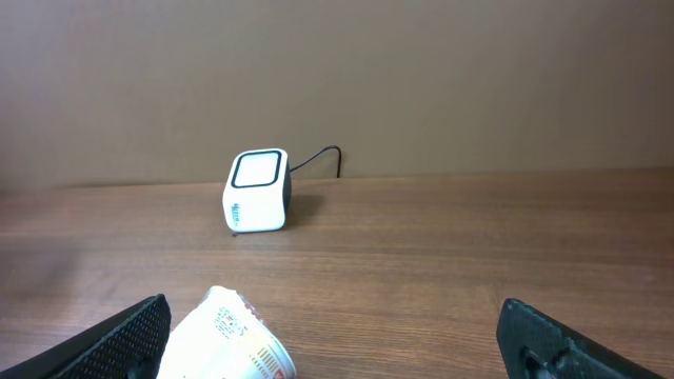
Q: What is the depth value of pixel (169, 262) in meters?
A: 0.458 m.
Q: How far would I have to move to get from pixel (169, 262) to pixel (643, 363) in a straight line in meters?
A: 0.501 m.
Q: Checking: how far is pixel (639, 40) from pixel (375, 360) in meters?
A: 0.548 m.
